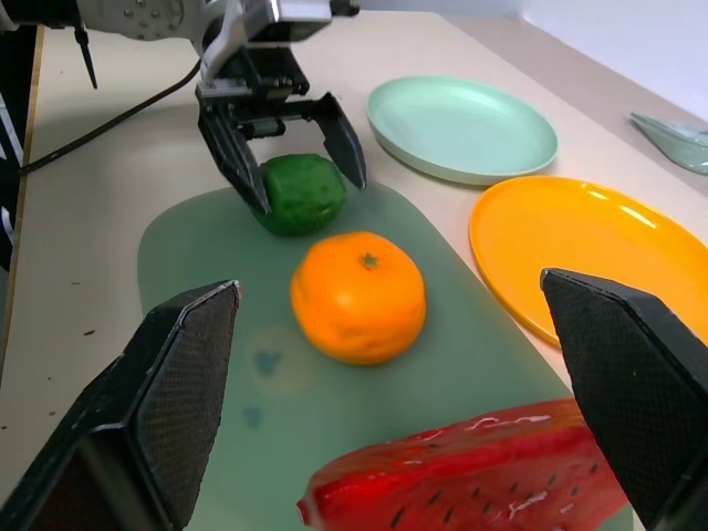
So how far away from us is pixel <685, 163> in this picture? Measure in cm. No need to be exact.
Answer: 49 cm.
Let me know whether pixel <428, 453> is farther from the camera than 7 cm. Return a boolean.
Answer: True
Pixel <238, 144> — depth? Measure in cm. No need to be exact.
Answer: 26 cm.
What distance separates pixel <664, 313> from the camera? Measure in cm. No need to be exact.
Answer: 7 cm.
